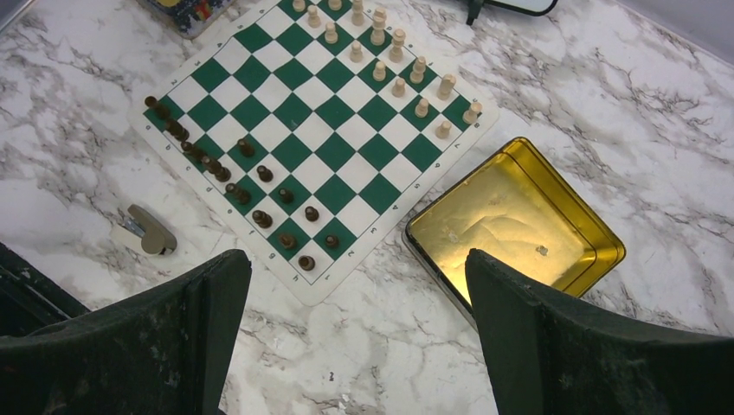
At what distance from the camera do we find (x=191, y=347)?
10.2 cm

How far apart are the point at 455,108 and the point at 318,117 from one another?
0.564 feet

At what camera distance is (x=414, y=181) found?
0.449 metres

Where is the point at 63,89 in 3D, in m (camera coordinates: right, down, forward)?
(-0.380, -0.150, 0.462)

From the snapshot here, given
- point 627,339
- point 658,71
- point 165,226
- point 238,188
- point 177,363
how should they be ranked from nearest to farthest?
point 627,339, point 177,363, point 238,188, point 165,226, point 658,71

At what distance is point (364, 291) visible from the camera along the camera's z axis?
1.386 ft

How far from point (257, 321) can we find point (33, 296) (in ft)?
0.826

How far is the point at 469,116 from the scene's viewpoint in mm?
455

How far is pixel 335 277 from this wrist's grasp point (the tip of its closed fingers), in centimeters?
28.2

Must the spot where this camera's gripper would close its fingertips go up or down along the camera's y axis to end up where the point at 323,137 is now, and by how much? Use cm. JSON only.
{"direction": "up", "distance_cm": 10.7}

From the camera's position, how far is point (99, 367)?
0.222ft

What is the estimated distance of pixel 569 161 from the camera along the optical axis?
0.463 meters

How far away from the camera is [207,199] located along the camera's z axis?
43.7 centimetres

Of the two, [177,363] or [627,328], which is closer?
[627,328]

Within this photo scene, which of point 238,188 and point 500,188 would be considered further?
point 500,188

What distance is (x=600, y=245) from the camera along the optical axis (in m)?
0.416

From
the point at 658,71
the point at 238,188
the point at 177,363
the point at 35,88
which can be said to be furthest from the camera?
the point at 658,71

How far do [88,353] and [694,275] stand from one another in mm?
574

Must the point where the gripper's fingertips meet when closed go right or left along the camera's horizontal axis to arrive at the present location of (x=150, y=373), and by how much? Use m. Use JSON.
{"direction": "left", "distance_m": 0.044}

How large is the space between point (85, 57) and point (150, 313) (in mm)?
542

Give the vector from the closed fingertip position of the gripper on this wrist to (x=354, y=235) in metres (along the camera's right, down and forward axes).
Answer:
(-0.012, 0.011, 0.285)

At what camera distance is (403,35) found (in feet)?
1.451

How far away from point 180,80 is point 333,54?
19.5 cm

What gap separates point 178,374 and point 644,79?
24.04 inches

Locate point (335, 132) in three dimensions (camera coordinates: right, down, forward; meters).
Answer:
(-0.041, -0.094, 0.459)

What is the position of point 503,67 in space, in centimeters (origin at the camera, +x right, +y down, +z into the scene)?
(17.5, -18.6, 48.7)
